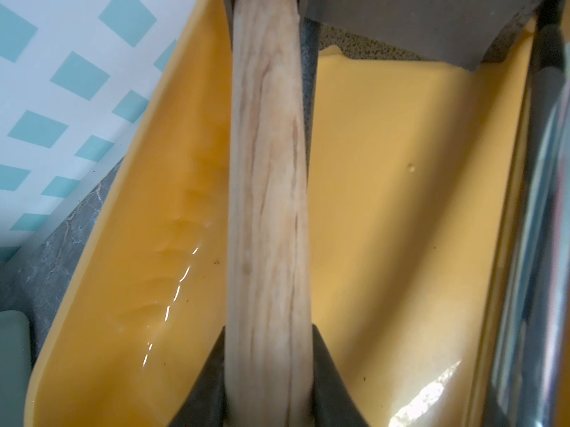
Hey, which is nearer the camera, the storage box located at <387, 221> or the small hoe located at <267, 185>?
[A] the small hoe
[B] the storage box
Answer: A
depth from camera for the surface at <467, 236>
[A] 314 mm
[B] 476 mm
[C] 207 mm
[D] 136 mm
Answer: D
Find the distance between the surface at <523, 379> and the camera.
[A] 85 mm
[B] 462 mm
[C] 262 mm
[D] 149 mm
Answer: A
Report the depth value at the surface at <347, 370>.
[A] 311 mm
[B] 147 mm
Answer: B
